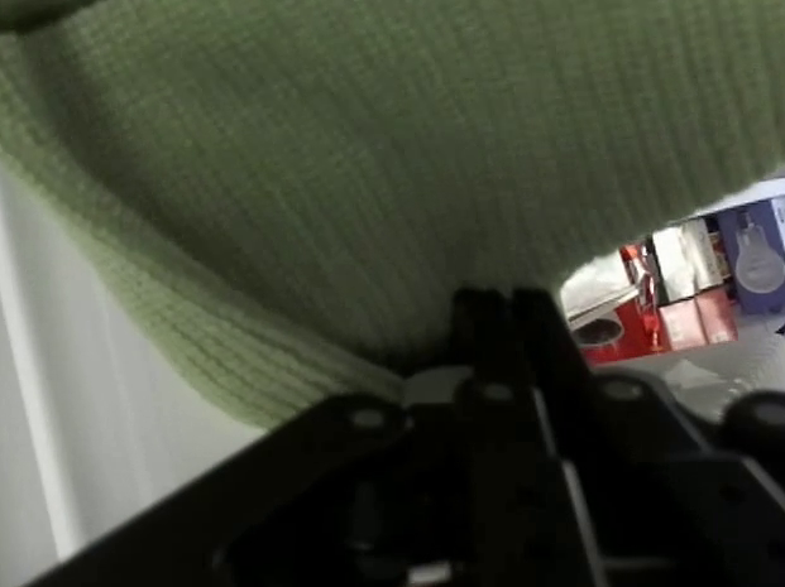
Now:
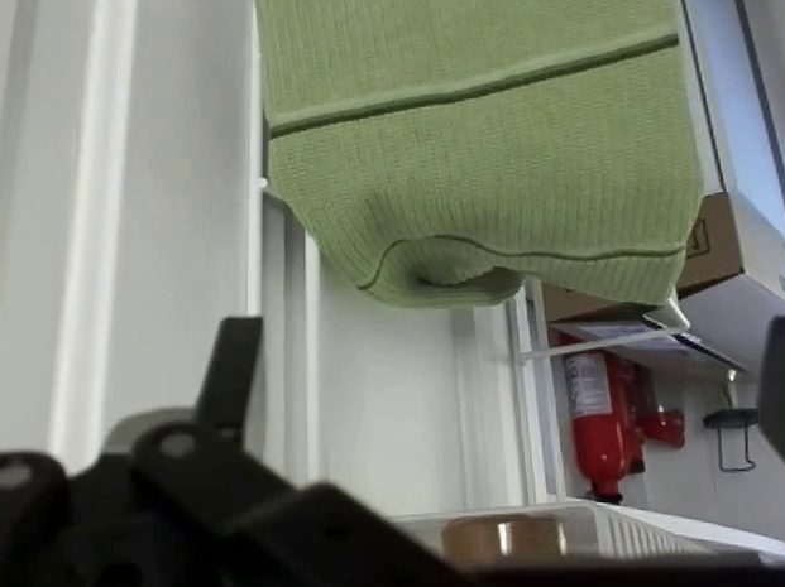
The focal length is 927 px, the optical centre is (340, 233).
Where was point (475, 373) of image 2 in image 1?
hidden
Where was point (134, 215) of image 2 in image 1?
out of view
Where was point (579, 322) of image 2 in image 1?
out of view
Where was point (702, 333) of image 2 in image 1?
out of view
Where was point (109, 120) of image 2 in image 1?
out of view
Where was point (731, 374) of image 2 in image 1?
out of view
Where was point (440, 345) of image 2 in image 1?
hidden
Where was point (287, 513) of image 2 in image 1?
on the gripper
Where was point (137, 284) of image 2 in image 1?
out of view
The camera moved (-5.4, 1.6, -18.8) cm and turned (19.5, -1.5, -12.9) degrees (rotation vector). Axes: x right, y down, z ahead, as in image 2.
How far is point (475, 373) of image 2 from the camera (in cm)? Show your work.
Match in image 1: hidden, so can't triangulate
Depth ≈ 58.1 cm
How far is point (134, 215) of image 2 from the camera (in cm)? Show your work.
Match in image 1: out of view, so can't triangulate
Depth ≈ 32.0 cm
